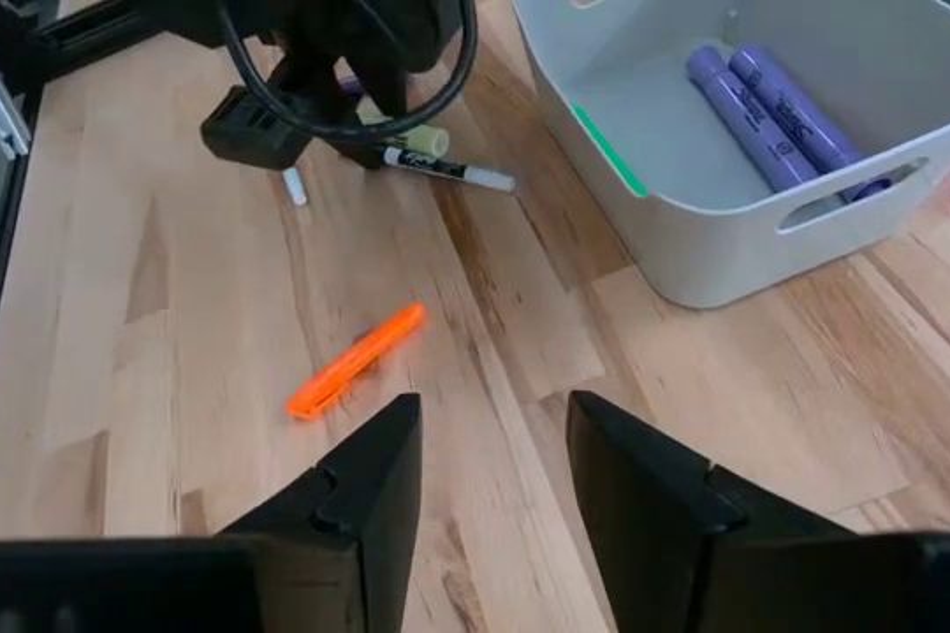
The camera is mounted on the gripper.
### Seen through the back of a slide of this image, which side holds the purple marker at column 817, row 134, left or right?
Left.

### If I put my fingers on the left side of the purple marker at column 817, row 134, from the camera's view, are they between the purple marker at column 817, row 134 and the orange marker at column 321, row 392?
Yes.

